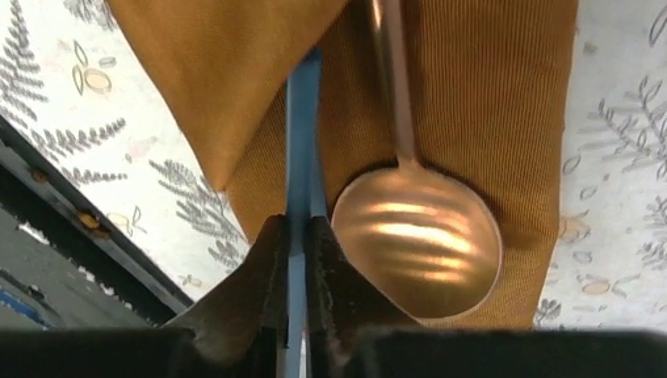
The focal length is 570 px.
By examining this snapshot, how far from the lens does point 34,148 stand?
0.18 meters

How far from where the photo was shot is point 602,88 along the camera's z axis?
0.14 m

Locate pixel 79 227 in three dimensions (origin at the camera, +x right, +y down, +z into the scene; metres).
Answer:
(-0.099, 0.015, 0.216)

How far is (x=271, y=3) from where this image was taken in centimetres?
9.3

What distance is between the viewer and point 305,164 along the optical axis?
0.13 m

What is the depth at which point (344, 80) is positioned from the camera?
0.421ft

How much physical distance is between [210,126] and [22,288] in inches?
7.65

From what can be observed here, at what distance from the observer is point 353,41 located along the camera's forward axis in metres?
0.12

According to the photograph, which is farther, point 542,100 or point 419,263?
point 419,263

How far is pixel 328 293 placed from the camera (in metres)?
0.09

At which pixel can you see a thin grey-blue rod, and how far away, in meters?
(302, 127), 0.122 meters

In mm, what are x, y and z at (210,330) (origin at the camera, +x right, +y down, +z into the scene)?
(-16, 19, 76)

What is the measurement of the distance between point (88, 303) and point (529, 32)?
0.791 ft

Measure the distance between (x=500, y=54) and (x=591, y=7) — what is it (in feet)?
0.07

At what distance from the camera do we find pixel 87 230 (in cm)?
21.6

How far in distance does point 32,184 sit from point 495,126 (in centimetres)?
15.7

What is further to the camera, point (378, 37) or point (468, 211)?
point (468, 211)

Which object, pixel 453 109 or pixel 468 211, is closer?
pixel 453 109
